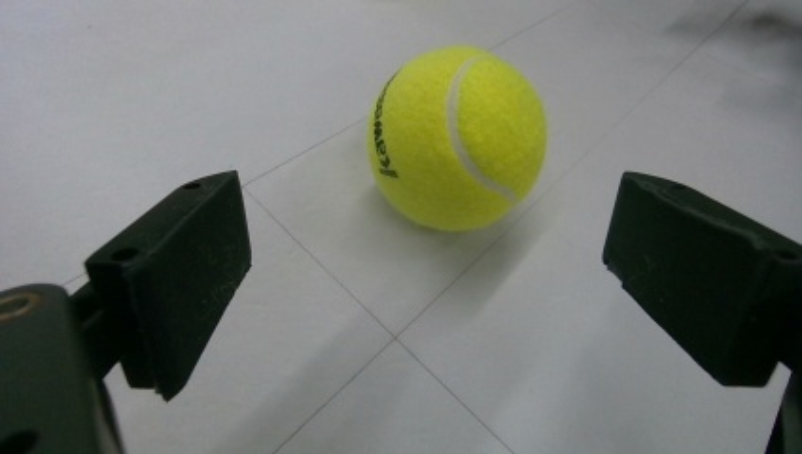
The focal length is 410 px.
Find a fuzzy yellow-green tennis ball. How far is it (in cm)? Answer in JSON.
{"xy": [458, 118], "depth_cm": 12.5}
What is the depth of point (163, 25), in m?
0.246
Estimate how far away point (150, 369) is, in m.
0.066
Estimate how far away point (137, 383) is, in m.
0.067
